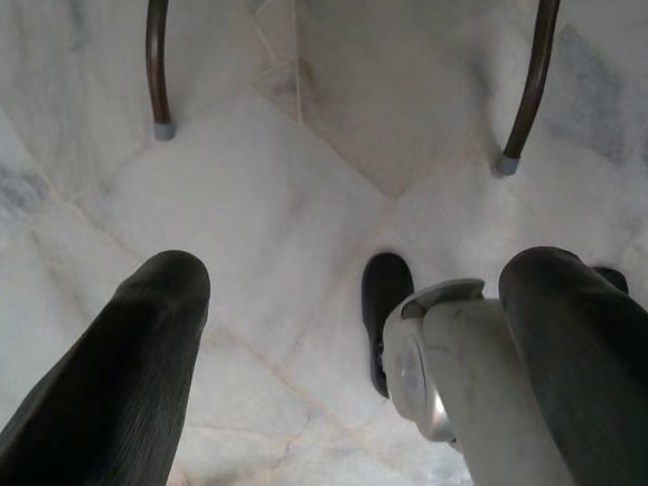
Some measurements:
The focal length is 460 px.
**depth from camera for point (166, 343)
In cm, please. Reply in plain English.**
In camera coordinates, point (166, 343) has a depth of 7.4 cm.

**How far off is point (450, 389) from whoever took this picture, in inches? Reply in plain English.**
The estimated depth of point (450, 389) from the camera is 8.1 in.

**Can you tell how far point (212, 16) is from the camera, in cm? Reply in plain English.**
Point (212, 16) lies at roughly 59.0 cm from the camera.

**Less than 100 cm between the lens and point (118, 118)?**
yes

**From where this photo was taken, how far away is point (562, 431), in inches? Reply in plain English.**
Measured from the camera, point (562, 431) is 3.1 in away.

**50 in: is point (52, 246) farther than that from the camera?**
no

